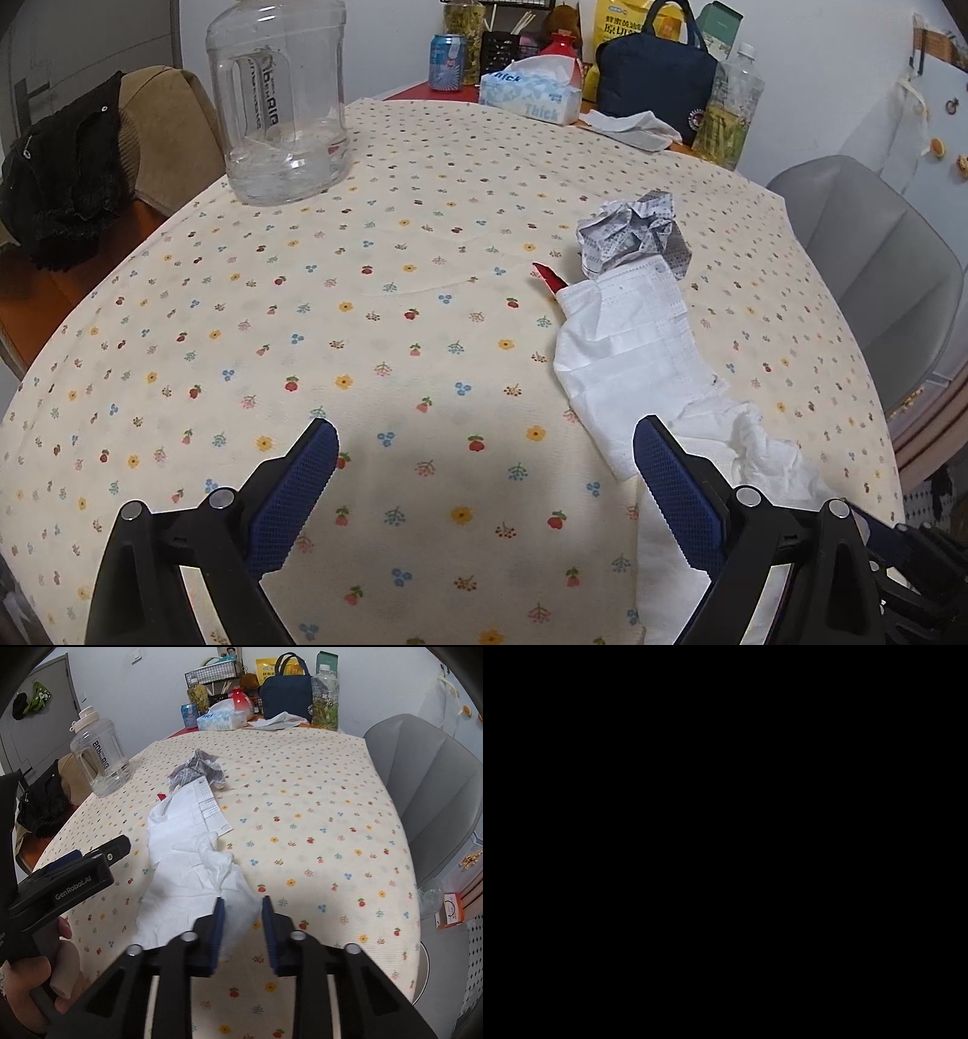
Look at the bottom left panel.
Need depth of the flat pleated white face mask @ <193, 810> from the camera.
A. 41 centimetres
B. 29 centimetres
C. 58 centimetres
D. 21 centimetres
D
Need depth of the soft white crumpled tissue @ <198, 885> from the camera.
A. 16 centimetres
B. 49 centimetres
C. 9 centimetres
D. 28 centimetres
A
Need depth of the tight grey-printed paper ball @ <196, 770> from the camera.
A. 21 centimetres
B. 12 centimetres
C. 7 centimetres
A
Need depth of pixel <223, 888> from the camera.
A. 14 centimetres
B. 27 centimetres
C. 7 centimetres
A
